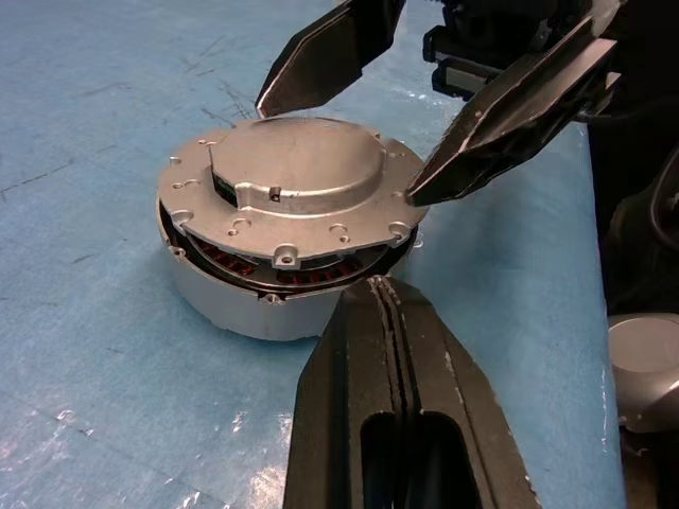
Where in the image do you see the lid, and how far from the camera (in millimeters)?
(292,185), 125 millimeters

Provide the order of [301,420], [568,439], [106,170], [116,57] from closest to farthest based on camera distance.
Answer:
1. [301,420]
2. [568,439]
3. [106,170]
4. [116,57]

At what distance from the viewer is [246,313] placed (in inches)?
5.00

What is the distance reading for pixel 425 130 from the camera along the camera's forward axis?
0.848 feet

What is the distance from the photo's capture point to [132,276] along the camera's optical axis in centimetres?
15.7

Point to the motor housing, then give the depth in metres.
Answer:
(255, 301), 0.122 metres

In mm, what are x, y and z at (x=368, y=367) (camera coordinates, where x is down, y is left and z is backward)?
(18, -4, -66)

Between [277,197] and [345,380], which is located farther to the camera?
[277,197]

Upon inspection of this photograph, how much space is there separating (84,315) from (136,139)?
0.108 metres

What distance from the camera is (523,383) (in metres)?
0.147

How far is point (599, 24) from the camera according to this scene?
0.122 m

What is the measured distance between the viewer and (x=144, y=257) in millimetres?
163

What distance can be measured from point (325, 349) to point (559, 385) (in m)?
0.114

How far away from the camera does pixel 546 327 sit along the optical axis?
0.546 ft

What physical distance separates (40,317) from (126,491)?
0.068 m

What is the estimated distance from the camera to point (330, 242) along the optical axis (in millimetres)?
119

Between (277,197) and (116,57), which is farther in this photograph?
(116,57)

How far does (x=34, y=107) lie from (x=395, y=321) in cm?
24.1

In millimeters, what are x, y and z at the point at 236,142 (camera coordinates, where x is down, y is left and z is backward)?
(-38, 35, -138)
